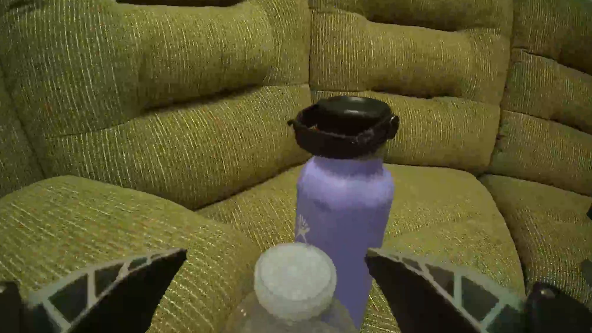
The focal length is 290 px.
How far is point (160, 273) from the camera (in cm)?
9.5
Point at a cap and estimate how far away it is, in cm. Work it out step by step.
Position in the image: (296, 280)
Endpoints: (254, 281), (336, 282)
Size in pixels = sqrt((336 - 254)^2 + (282 - 281)^2) = 82 px
Real size ≈ 2.7 cm
Distance = focal length * real size / size in pixels = 290 * 2.7 / 82 = 9.5 cm
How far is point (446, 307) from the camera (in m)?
0.069
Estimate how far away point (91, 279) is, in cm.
7.4
